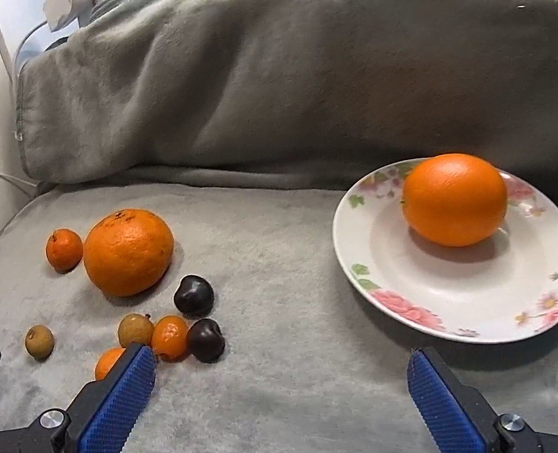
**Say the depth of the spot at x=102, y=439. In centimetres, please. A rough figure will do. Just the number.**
6

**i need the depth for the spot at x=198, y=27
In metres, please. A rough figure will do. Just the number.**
0.25

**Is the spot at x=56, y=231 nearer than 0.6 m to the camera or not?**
Yes.

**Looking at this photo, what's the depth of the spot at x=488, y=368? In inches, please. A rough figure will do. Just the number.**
6

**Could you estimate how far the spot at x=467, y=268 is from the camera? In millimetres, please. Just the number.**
215

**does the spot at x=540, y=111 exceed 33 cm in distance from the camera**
No.

